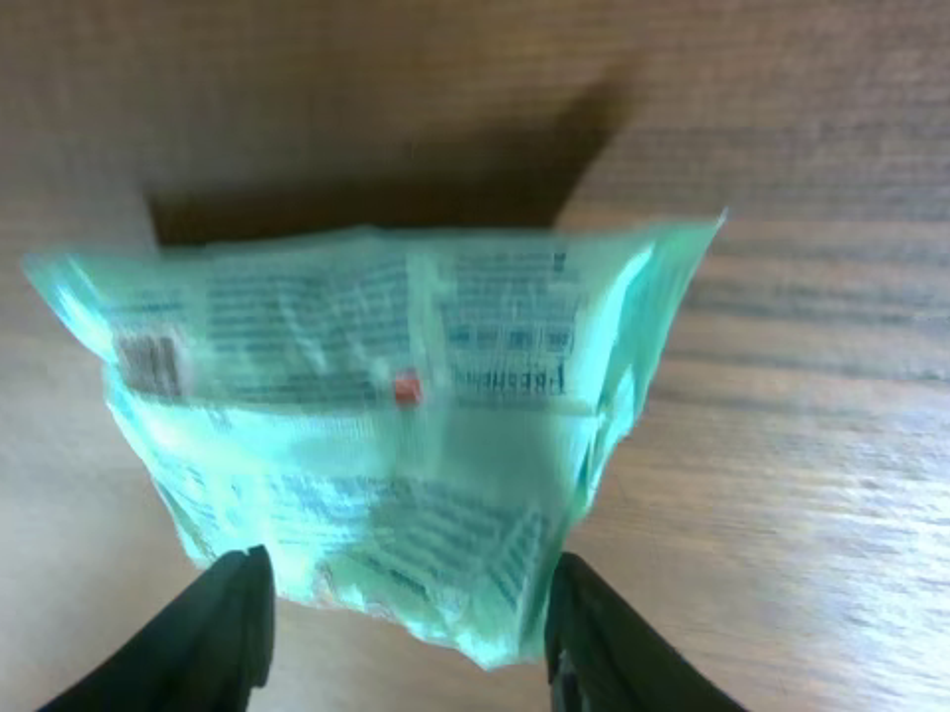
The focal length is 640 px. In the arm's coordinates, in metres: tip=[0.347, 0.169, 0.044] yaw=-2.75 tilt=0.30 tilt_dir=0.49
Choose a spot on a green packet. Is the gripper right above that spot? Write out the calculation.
Green packet: at (377, 382)
Where the gripper would land: (463, 411)
Offset right in the picture ≈ -0.009 m
Offset up in the picture ≈ 0.023 m
Picture right, in the arm's axes = (cos(yaw), sin(yaw)) = (cos(-2.75), sin(-2.75)) = (-0.924, -0.382)
Picture up, in the arm's axes = (-sin(yaw), cos(yaw)) = (0.382, -0.924)
Move = offset right × picture right + offset up × picture up = -0.009 × (-0.924, -0.382) + 0.023 × (0.382, -0.924) = (0.017, -0.018) m
Target = tip + move = (0.347, 0.169) + (0.017, -0.018) = (0.364, 0.151) m
Length of the move = √(0.017² + (-0.018)²) = 0.025 m
Lined up (within 0.02 m)? 0.025 ≥ 0.02, so no
